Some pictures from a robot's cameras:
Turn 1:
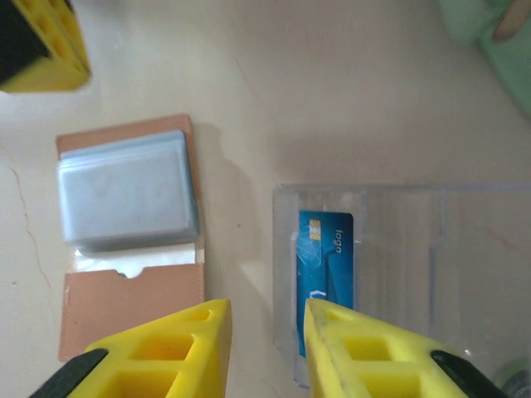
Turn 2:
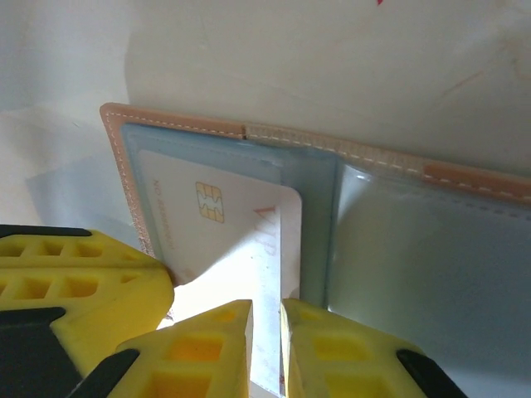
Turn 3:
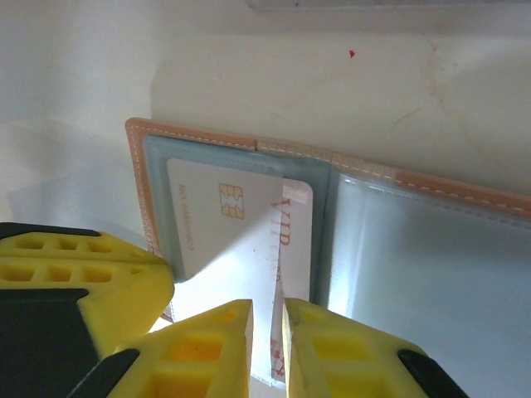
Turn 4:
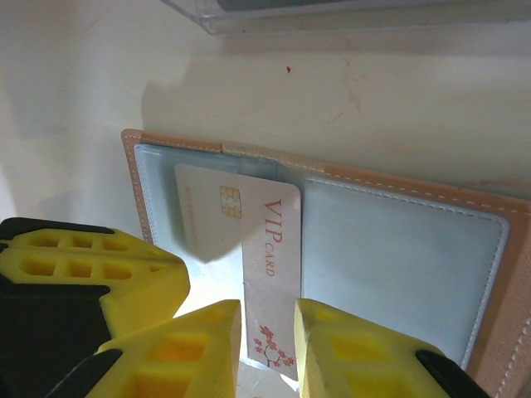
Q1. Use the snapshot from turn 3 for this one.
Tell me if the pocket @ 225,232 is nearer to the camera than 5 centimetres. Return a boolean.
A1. false

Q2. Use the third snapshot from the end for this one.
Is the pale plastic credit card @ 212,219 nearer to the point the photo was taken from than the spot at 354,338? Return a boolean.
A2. false

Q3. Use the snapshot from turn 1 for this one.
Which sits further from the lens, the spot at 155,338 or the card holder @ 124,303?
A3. the card holder @ 124,303

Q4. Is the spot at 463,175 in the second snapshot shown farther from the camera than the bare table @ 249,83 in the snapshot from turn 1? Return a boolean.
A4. false

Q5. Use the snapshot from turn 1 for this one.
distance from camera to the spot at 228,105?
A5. 21.6 centimetres

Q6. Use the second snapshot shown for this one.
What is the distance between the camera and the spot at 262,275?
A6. 9.6 centimetres

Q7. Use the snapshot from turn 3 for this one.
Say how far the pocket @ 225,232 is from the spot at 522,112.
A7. 8.6 centimetres

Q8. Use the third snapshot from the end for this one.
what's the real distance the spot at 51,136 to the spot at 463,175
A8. 17.1 centimetres

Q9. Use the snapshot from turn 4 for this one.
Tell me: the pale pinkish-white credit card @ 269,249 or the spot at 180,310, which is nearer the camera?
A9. the pale pinkish-white credit card @ 269,249

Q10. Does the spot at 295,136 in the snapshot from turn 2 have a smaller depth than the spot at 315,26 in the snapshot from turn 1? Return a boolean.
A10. true

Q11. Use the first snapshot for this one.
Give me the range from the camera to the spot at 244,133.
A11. 21.4 centimetres

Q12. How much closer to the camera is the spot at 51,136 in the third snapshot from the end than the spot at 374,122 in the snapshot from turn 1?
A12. 4.4 centimetres

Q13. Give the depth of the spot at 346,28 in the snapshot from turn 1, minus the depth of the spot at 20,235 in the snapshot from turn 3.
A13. 7.2 centimetres

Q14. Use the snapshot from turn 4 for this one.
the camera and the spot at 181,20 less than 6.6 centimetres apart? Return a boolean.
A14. false

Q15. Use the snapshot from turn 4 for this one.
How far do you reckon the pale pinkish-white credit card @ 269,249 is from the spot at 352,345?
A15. 5.4 centimetres

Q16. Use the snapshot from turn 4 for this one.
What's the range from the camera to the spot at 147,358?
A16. 6.2 centimetres

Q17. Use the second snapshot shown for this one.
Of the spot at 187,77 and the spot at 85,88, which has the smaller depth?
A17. the spot at 187,77

